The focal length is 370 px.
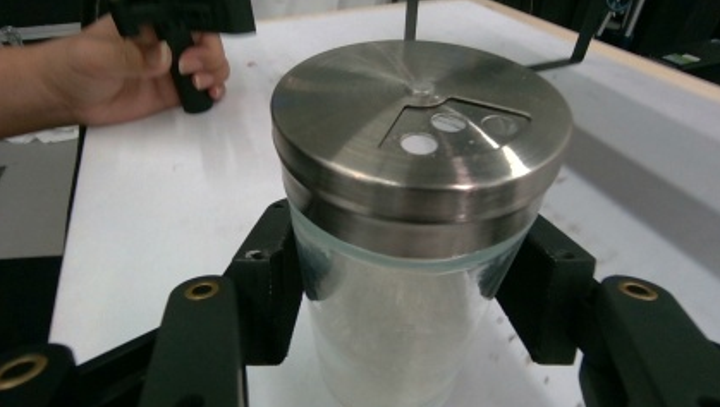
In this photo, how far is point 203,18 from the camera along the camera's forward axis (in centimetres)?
20.2

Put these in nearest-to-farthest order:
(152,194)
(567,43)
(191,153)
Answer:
1. (152,194)
2. (191,153)
3. (567,43)

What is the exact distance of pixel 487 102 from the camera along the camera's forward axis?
0.05 meters

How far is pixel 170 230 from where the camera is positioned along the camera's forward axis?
0.697 ft

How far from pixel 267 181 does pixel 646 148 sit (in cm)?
27.6

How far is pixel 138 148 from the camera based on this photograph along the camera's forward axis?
0.901 ft

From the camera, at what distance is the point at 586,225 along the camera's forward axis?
0.21 m

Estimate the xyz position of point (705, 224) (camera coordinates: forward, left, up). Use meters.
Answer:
(0.215, -0.201, -0.012)

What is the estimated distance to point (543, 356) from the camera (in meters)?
0.07

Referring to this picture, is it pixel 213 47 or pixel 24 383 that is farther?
pixel 213 47

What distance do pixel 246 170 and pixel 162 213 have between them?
0.192ft

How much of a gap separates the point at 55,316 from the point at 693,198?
360 millimetres

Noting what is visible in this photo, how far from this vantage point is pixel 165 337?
5.4 cm

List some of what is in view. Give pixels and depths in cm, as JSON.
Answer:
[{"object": "round shiny metal lid", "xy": [418, 220], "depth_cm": 4.4}]

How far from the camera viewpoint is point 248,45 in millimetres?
429

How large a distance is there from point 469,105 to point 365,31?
0.46m

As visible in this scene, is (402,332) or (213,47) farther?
(213,47)

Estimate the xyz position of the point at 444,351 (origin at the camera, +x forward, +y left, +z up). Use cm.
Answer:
(7.2, -1.6, -2.9)
